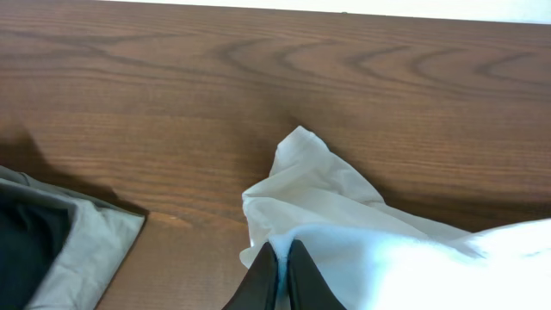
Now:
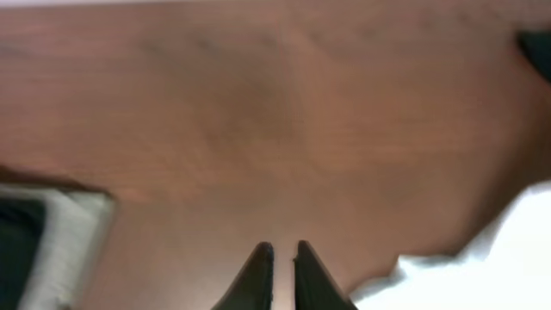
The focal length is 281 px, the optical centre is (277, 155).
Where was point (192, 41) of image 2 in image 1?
[275, 62]
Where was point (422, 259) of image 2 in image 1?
out of view
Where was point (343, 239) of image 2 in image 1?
out of view
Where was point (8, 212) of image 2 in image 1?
[27, 218]
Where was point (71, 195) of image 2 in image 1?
[104, 212]
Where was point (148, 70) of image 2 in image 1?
[222, 86]
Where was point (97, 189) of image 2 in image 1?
[136, 210]
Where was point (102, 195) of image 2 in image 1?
[140, 218]
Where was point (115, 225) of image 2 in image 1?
[145, 259]
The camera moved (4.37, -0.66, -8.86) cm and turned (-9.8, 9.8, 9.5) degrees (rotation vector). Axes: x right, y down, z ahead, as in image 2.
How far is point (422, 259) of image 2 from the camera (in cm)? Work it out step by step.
In image 1: out of view, so can't triangulate
Depth by eye ≈ 43.7 cm
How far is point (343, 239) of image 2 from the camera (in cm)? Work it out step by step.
In image 1: out of view, so can't triangulate
Depth by eye ≈ 42.6 cm
